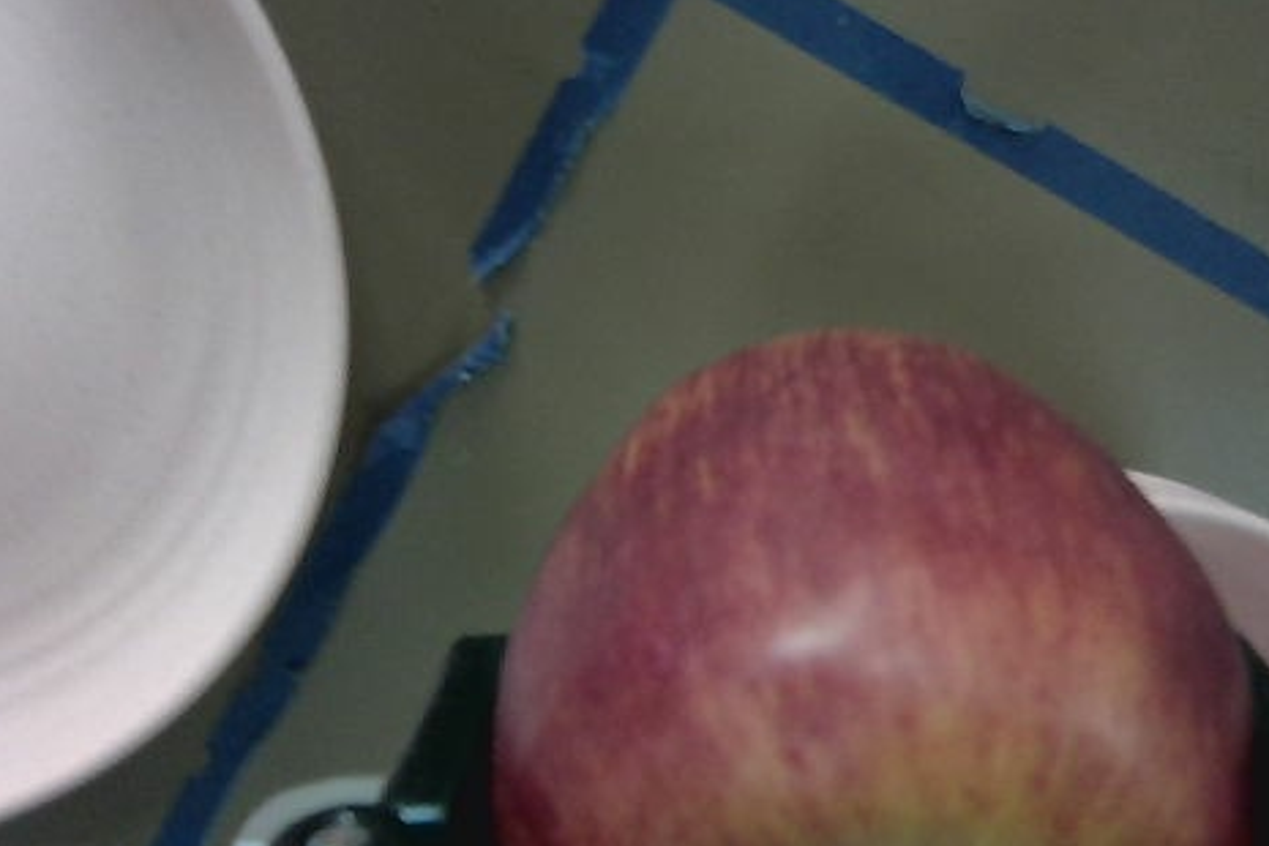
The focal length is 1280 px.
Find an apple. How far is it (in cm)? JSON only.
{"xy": [871, 743], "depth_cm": 9.9}
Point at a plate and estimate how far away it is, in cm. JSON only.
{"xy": [102, 279], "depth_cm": 20.6}
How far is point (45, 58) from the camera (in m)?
0.194
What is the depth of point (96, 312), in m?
0.208
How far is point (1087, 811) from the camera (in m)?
0.101
